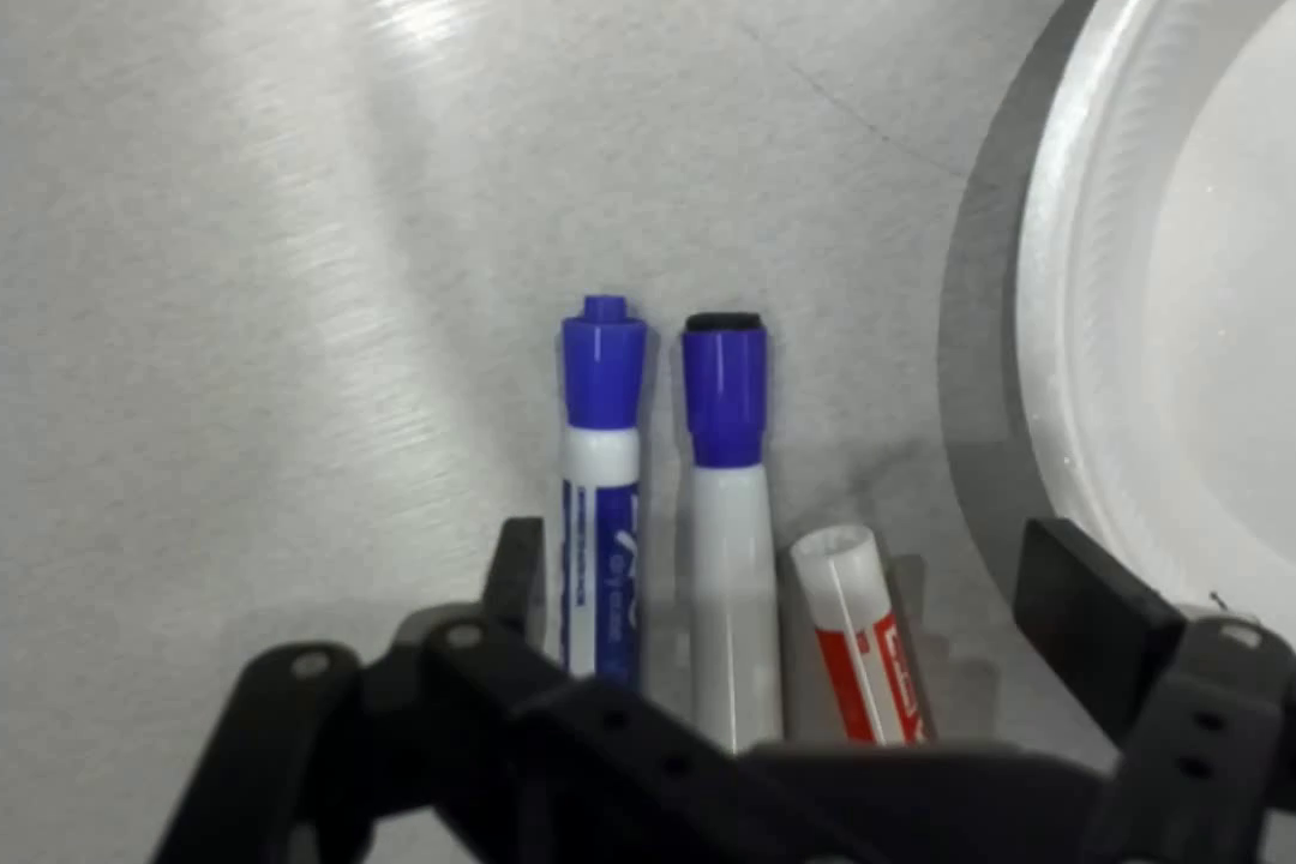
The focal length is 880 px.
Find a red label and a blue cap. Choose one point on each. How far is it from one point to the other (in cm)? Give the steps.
Red label: pixel (829, 640), depth ≈ 19.7 cm
Blue cap: pixel (600, 334), depth ≈ 18.3 cm
Offset across the image ≈ 8.4 cm
Depth offset = 19.7 - 18.3 = 1.4 cm
Distance = sqrt(offset across the image^2 + depth offset^2) = sqrt(8.4^2 + 1.4^2) = 8.5 cm
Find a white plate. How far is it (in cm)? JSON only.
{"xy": [1193, 313], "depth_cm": 18.6}
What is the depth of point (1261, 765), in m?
0.086
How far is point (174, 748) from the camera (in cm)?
22.4
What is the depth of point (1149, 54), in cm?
16.6
